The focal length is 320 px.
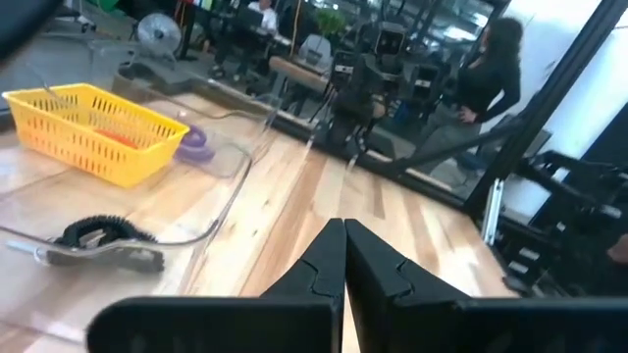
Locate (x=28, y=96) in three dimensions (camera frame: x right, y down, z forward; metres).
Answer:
(-0.315, -0.091, 0.344)

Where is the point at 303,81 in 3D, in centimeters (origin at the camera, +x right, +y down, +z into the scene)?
(-7.8, -61.4, 199.6)

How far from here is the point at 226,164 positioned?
1.651ft

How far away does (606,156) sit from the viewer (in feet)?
8.03

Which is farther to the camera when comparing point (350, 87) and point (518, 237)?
point (518, 237)

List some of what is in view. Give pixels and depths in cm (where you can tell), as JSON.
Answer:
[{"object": "tray", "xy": [93, 132]}, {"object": "black keychain", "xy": [98, 230], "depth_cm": 27.1}]

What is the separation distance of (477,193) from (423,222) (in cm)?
21.4

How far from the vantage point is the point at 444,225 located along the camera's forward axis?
0.65 metres

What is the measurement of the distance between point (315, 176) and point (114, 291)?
0.41 m

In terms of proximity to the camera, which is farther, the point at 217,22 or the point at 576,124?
the point at 217,22

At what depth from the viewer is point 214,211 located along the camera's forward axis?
0.39 meters

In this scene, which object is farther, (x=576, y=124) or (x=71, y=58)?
(x=576, y=124)

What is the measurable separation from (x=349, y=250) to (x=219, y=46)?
4.89 m

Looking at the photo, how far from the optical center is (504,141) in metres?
0.69

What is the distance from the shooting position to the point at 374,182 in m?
0.70

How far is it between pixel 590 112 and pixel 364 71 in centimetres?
377.2

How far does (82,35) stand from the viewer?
11.784 feet

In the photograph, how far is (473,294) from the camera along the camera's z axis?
45.5 centimetres
